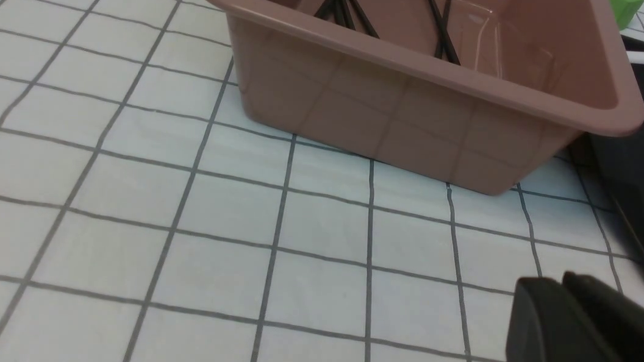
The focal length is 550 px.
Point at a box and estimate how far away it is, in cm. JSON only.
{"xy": [415, 107], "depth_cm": 27.7}
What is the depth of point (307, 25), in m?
0.24
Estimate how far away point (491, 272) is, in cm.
29.1
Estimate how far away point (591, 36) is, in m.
0.33
